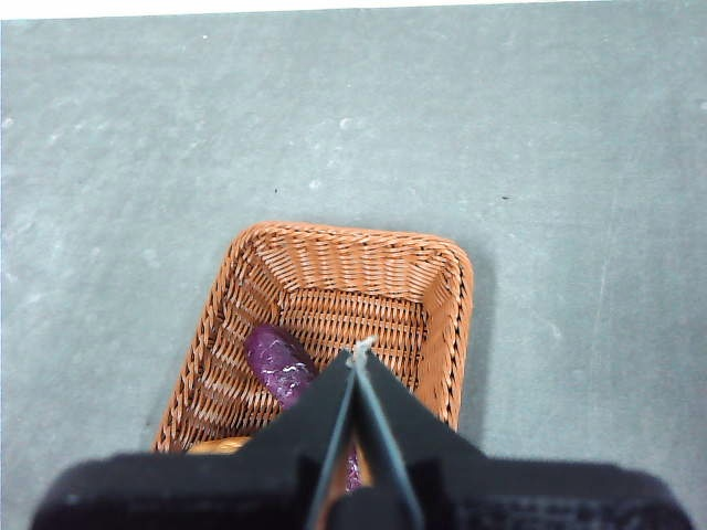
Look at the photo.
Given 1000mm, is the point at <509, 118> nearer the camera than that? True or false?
True.
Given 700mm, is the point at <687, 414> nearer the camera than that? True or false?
True.
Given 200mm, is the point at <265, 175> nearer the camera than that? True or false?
False.
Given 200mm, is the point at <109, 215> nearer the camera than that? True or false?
False.
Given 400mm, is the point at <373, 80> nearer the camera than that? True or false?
False.
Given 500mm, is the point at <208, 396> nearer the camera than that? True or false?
True.
